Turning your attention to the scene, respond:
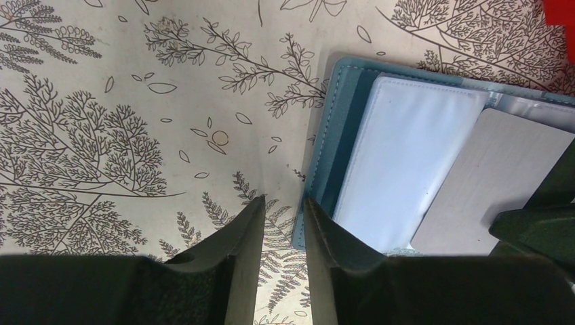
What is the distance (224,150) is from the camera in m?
0.136

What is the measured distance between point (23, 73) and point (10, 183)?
0.053m

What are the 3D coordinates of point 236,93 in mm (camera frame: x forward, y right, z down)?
(126, -23, -31)

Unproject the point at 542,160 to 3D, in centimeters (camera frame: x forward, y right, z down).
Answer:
(12.9, 11.4, -0.2)

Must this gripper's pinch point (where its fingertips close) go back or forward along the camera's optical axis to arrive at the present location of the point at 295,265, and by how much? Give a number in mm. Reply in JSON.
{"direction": "forward", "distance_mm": 22}

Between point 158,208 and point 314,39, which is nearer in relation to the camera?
point 314,39

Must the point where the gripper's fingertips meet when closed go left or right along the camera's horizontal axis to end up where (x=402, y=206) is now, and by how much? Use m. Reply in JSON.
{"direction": "right", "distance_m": 0.061}

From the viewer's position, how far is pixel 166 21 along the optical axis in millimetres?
112

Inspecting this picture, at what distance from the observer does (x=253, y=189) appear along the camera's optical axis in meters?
0.147

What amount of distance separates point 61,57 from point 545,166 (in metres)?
0.210

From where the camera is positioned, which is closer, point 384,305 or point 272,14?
point 384,305

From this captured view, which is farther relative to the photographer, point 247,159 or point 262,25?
point 247,159

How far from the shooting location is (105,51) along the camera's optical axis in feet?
0.373

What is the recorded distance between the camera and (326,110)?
0.131 meters

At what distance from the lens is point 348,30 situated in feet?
0.393

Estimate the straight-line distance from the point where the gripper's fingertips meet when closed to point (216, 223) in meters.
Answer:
0.038

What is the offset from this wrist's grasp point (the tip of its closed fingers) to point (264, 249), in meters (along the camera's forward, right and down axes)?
(0.015, -0.012, 0.028)

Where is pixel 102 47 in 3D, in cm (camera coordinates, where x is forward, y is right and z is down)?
(11.3, -7.3, -4.6)

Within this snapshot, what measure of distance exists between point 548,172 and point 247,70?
0.464ft

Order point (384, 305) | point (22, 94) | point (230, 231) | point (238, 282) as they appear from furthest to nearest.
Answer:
point (22, 94) > point (230, 231) > point (238, 282) > point (384, 305)

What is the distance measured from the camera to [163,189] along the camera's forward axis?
0.465 ft

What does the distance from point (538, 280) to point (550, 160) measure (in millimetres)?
132

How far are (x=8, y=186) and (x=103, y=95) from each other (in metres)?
0.066

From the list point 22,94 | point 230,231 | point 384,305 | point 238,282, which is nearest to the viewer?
point 384,305

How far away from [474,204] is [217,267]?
0.447ft

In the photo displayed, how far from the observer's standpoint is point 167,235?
153mm

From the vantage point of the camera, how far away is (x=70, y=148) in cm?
12.8
